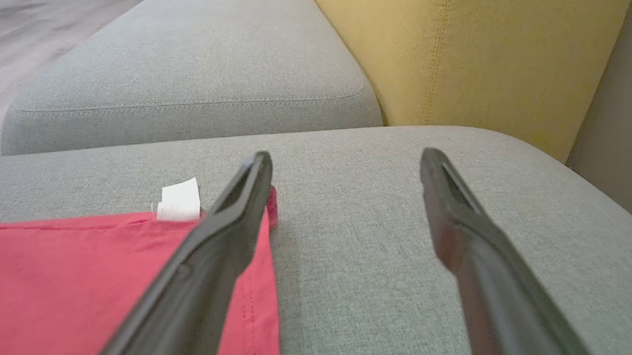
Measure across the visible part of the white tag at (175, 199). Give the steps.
True size: about 2.7 cm
Edges: (161, 199), (199, 199)
Apparent size = 199 - 161 = 38 px
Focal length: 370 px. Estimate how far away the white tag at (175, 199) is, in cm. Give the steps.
Distance from the camera = focal length * true size / apparent size = 370 * 2.7 / 38 = 26.3 cm
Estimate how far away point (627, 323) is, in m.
0.20
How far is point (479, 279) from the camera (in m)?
0.07
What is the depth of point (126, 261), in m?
0.21
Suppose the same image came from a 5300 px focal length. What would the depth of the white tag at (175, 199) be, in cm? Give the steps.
Distance from the camera = focal length * true size / apparent size = 5300 * 2.7 / 38 = 376.6 cm
